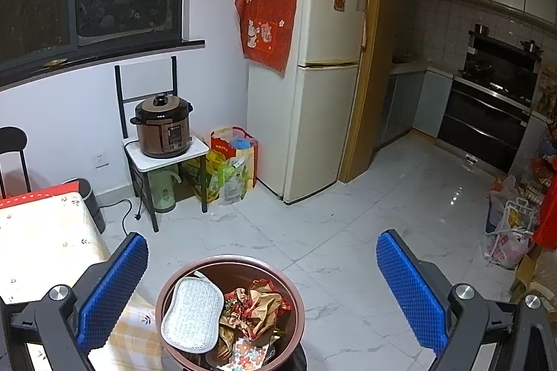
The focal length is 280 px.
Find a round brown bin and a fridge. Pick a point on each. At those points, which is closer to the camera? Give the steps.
Round brown bin: at (232, 272), depth ≈ 53.7 cm
Fridge: at (298, 110), depth ≈ 143.9 cm
Depths: 53.7 < 143.9
Closer to the camera: round brown bin
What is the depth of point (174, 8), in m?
1.514
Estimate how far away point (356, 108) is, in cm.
171.1
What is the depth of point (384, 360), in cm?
86.2
